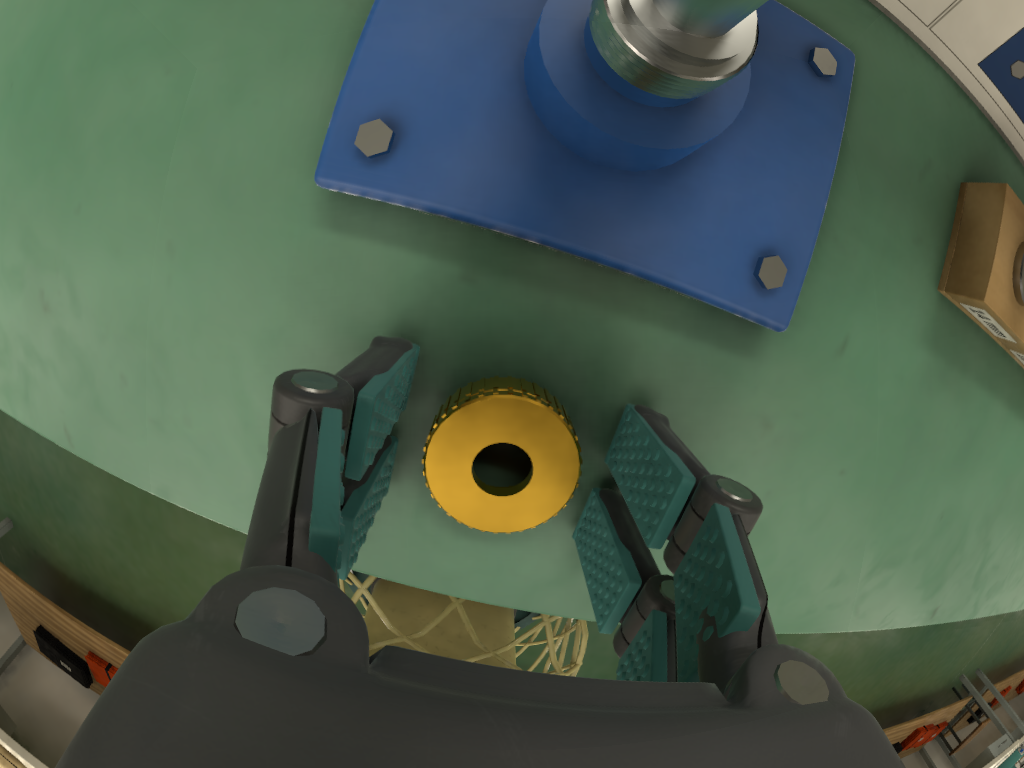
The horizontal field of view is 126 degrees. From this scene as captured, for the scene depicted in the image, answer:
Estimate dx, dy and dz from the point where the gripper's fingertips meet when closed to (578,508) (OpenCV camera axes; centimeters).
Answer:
(2.5, 1.7, 2.5)

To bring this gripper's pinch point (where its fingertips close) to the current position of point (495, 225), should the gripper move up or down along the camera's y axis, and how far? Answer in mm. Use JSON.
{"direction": "up", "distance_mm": 64}

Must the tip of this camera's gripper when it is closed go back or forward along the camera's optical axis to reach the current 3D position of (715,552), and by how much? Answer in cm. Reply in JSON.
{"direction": "back", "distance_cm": 5.3}

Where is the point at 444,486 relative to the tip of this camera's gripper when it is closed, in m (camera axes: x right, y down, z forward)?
(-0.017, 0.004, 0.002)

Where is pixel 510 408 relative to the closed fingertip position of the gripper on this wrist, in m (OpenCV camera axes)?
(0.002, -0.018, -0.005)

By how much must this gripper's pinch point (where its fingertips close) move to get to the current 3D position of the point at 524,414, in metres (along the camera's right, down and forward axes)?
(0.006, -0.017, -0.004)

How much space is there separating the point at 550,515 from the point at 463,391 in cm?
4.4

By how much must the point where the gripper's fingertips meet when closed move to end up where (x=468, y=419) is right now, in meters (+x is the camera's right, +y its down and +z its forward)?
(-0.009, -0.015, -0.004)

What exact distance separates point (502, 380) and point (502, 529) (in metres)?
0.044

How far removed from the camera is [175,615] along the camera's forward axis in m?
1.242

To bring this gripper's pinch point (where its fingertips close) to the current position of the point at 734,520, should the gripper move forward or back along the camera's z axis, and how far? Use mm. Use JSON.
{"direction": "back", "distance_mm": 46}

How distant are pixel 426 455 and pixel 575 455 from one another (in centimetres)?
4.1

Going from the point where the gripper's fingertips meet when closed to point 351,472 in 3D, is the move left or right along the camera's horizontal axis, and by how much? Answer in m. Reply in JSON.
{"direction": "left", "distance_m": 0.031}

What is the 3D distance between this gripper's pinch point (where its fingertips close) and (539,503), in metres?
0.015

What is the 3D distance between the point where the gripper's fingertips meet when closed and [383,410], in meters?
0.044

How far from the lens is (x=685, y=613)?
73 millimetres

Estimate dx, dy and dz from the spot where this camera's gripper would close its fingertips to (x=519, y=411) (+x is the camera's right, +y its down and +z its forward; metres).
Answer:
(0.004, -0.018, -0.005)

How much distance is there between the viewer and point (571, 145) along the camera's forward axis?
0.332ft

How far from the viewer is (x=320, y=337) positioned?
13.2cm

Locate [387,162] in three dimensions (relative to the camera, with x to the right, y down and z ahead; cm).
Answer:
(-3.1, -5.5, 10.4)
